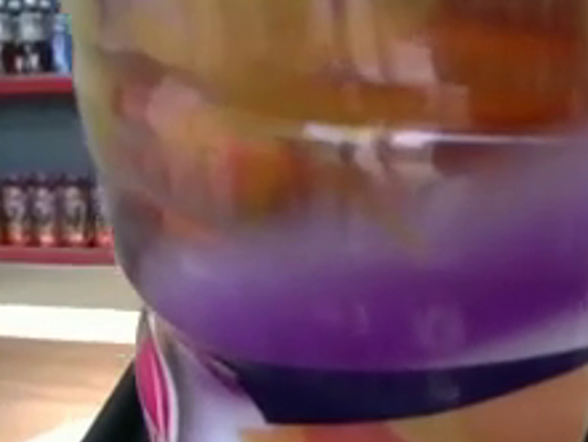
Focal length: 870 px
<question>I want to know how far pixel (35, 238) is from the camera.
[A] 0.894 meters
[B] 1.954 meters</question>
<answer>[B]</answer>
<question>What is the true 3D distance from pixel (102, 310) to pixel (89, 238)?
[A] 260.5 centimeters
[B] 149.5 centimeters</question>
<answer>[B]</answer>
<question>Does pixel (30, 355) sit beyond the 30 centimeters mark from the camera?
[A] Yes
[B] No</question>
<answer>[A]</answer>
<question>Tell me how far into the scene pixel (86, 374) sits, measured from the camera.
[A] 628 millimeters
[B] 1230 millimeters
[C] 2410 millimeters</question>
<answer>[A]</answer>
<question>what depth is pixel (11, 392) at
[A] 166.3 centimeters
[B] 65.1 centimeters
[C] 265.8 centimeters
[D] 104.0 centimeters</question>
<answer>[B]</answer>
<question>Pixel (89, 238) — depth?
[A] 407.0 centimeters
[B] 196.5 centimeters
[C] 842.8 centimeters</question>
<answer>[B]</answer>
